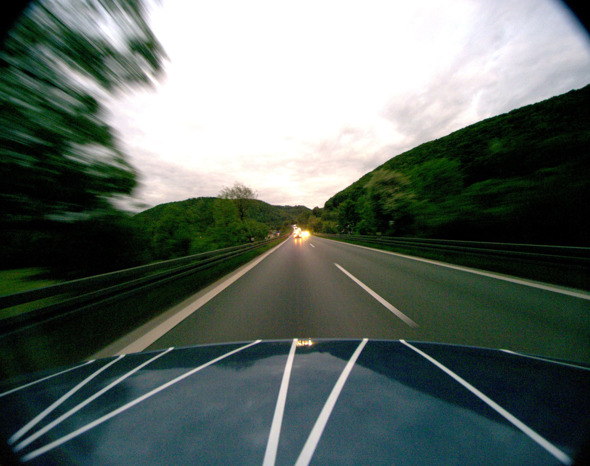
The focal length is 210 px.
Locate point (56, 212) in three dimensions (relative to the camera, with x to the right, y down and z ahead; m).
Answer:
(-9.58, -0.89, 8.27)

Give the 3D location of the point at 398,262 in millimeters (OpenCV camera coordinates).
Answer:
(4936, 1325, 10027)

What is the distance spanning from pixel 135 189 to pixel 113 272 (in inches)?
170

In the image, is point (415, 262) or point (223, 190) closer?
point (415, 262)

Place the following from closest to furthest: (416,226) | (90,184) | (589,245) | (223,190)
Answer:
(589,245), (90,184), (416,226), (223,190)

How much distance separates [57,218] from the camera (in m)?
8.54

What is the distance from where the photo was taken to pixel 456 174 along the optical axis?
24.8 meters

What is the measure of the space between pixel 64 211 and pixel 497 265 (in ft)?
51.6

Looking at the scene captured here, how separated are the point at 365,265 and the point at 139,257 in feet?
37.6

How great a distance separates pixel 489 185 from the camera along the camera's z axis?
15315 millimetres

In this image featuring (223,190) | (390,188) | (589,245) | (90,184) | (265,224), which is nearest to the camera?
(589,245)

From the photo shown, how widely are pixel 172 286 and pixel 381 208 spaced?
22538 millimetres

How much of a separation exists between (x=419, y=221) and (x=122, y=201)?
18830mm

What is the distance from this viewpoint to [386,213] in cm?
2407

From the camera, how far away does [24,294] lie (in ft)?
101

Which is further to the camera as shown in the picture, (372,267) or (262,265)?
(262,265)

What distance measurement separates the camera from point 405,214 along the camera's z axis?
2016 centimetres

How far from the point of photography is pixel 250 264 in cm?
1166

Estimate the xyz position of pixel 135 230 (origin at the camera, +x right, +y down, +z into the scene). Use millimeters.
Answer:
(-8168, -240, 10553)

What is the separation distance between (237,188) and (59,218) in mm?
37203

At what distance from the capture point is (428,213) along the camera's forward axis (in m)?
16.9

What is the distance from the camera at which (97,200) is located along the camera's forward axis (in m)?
8.93

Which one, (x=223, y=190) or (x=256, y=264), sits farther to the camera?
(x=223, y=190)
